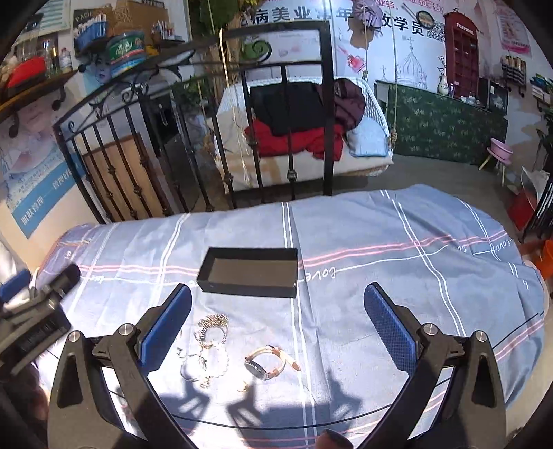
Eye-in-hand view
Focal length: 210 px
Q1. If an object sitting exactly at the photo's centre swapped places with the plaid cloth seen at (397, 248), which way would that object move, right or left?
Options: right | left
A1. right

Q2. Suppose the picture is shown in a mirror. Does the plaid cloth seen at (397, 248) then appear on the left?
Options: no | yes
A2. yes

